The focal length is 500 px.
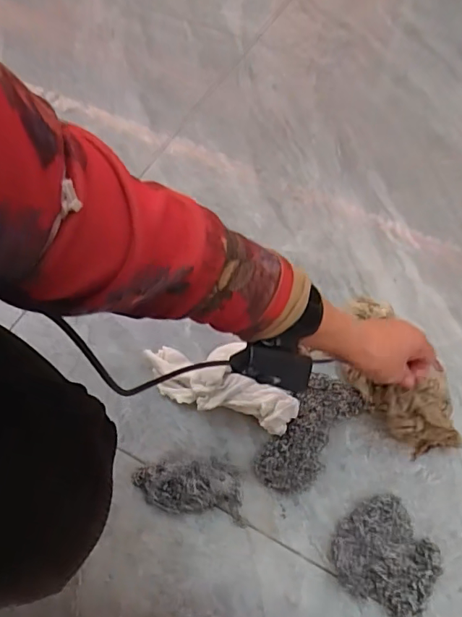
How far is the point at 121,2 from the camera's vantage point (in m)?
1.091

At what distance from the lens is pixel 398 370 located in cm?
50.0

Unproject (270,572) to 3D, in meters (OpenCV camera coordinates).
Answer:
(0.042, 0.287, 0.527)

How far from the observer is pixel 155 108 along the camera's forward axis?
0.960 metres

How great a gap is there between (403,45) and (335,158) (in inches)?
13.57

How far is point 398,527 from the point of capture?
0.531m

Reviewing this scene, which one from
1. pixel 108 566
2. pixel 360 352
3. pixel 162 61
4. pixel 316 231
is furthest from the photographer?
pixel 162 61

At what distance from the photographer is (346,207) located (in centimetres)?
77.2

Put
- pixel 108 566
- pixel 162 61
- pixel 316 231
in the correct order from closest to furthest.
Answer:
pixel 108 566
pixel 316 231
pixel 162 61

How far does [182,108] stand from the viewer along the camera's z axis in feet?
2.963

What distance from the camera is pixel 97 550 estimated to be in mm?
532

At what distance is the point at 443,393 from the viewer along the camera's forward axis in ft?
1.940

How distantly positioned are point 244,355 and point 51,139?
0.253 meters

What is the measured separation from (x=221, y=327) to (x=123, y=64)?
0.817 meters

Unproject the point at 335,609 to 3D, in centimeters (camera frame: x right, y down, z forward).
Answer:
(10.9, 31.4, 50.7)

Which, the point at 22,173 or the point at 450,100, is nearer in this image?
the point at 22,173

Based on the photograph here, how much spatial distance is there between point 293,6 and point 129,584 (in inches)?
42.44

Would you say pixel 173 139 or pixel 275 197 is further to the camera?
pixel 173 139

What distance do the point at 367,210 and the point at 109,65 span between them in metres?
0.642

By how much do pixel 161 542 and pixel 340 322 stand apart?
316 millimetres

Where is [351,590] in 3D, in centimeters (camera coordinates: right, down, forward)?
(12.5, 29.5, 50.9)

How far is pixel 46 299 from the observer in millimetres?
267

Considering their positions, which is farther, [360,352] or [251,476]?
[251,476]
